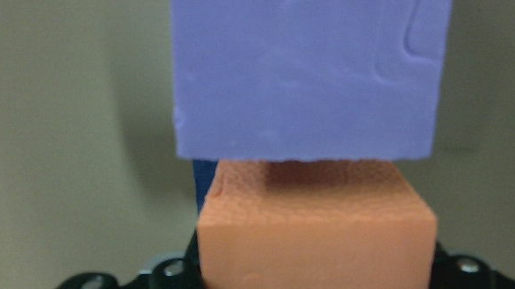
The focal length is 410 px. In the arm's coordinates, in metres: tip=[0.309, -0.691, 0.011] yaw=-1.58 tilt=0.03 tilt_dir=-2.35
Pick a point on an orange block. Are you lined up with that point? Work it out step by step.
Orange block: pixel (316, 249)
Where the gripper would land: (307, 225)
Offset right in the picture ≈ -0.001 m
Offset up in the picture ≈ 0.021 m (as if seen from straight overhead; perspective puts the point's pixel below the landing spot)
Picture right, in the arm's axes = (cos(yaw), sin(yaw)) = (cos(-1.58), sin(-1.58)) = (-0.009, -1.000)
Picture up, in the arm's axes = (-sin(yaw), cos(yaw)) = (1.000, -0.009)
Move = offset right · picture right + offset up · picture up = -0.001 · (-0.009, -1.000) + 0.021 · (1.000, -0.009) = (0.021, 0.001) m
Goal = tip + move = (0.309, -0.691) + (0.021, 0.001) = (0.330, -0.690) m
Length of the move = √(0.021² + 0.001²) = 0.021 m
Lined up (within 0.02 m)? 0.021 ≥ 0.02, so no
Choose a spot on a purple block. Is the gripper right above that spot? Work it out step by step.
Purple block: pixel (310, 19)
Where the gripper would land: (307, 225)
Offset right in the picture ≈ -0.003 m
Offset up in the picture ≈ 0.076 m
Picture right, in the arm's axes = (cos(yaw), sin(yaw)) = (cos(-1.58), sin(-1.58)) = (-0.009, -1.000)
Picture up, in the arm's axes = (-sin(yaw), cos(yaw)) = (1.000, -0.009)
Move = offset right · picture right + offset up · picture up = -0.003 · (-0.009, -1.000) + 0.076 · (1.000, -0.009) = (0.076, 0.002) m
Goal = tip + move = (0.309, -0.691) + (0.076, 0.002) = (0.385, -0.689) m
Length of the move = √(0.076² + 0.002²) = 0.076 m
Lined up (within 0.02 m)? 0.076 ≥ 0.02, so no
